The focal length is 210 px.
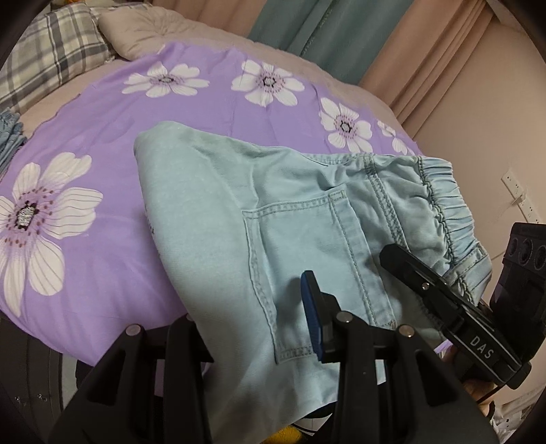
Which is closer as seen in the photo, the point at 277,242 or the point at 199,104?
the point at 277,242

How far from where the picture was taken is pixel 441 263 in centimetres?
11.8

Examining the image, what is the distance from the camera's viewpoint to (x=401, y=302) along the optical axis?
0.12 m

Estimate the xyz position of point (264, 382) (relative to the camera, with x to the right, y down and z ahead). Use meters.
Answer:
(-0.004, 0.080, 0.083)

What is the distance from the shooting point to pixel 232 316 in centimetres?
8.8

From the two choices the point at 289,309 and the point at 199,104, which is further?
the point at 199,104

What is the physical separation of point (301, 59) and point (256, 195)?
1.25m

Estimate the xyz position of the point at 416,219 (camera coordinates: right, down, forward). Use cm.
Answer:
(10.8, -0.2, 13.3)

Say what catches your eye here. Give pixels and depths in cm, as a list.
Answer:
- purple flowered bedspread [101, 143]: 23.4 cm
- pale blue denim pants [259, 219]: 14.8 cm

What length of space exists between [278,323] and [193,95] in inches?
20.54

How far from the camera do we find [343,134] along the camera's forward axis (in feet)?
1.93

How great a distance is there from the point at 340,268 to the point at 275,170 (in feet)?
0.30

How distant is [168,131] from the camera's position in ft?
0.41

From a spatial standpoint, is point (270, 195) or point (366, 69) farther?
point (366, 69)

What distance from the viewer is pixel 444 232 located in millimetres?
118

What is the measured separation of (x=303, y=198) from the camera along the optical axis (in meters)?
0.16

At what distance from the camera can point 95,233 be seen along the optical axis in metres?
0.17

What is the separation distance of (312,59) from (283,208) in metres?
1.39
